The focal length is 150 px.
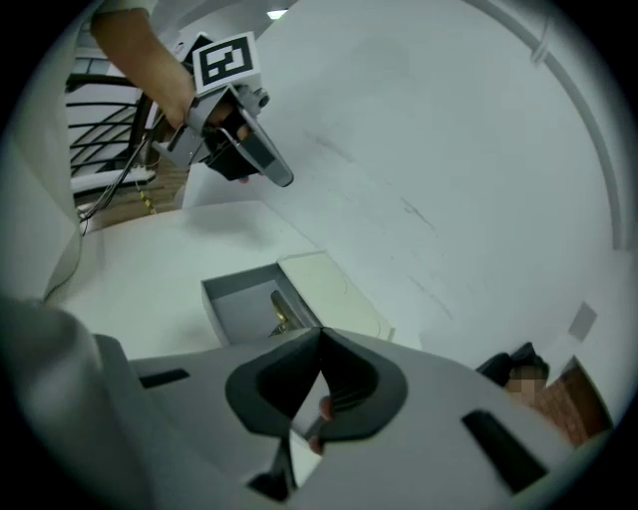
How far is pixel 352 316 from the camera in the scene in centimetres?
25.7

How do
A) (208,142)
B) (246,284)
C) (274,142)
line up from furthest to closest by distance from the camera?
(274,142), (246,284), (208,142)

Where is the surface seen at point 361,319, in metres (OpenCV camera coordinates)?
(0.076, 0.121, 0.265)

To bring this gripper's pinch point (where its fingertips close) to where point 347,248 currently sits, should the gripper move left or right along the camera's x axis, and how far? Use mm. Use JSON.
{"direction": "right", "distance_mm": 95}

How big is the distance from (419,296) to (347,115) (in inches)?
24.86

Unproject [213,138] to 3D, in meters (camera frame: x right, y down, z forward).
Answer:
(-0.132, -0.143, 0.135)

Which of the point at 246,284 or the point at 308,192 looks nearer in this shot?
the point at 246,284

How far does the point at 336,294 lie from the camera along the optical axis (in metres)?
0.276

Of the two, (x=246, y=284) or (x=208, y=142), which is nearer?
(x=208, y=142)

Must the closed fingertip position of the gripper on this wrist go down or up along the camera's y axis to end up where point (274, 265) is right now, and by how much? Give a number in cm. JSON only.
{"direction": "up", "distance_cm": 3.5}

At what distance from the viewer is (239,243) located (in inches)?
12.63

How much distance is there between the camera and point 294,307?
10.51 inches

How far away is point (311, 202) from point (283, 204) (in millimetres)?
108

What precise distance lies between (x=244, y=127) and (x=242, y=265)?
9.52 inches

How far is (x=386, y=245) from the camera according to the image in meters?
0.447

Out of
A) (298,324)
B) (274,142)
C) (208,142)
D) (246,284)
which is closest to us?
(208,142)

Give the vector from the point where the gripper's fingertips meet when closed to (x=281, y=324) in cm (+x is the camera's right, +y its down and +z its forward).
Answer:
(-5.7, 6.2, 12.4)

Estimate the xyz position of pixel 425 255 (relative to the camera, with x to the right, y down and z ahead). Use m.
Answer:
(0.325, 0.003, 0.415)

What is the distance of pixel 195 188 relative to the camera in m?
0.642

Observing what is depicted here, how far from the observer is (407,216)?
40.0cm

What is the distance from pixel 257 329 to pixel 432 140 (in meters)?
0.598

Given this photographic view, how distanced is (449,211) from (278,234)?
1.681 ft

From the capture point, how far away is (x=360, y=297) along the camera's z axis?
0.311 m

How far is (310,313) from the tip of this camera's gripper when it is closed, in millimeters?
150

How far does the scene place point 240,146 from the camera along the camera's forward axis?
0.404 feet

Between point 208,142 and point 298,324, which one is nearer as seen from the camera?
point 208,142
